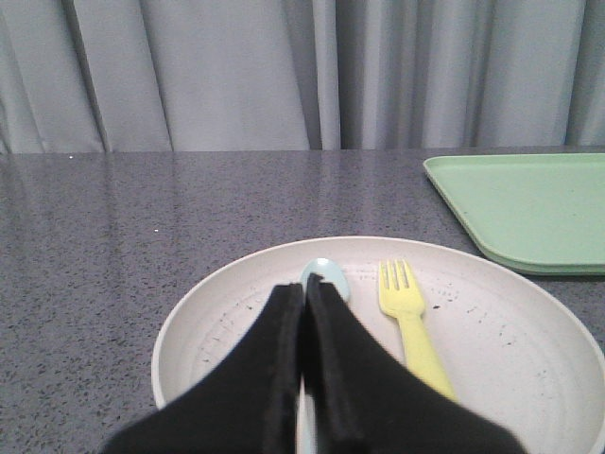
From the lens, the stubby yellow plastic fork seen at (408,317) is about 26.1 cm away.
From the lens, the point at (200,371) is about 22.7 cm away.
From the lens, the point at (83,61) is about 63.1 cm away.
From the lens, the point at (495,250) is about 32.6 cm away.
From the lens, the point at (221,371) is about 7.6 cm away.
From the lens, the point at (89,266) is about 34.8 cm away.
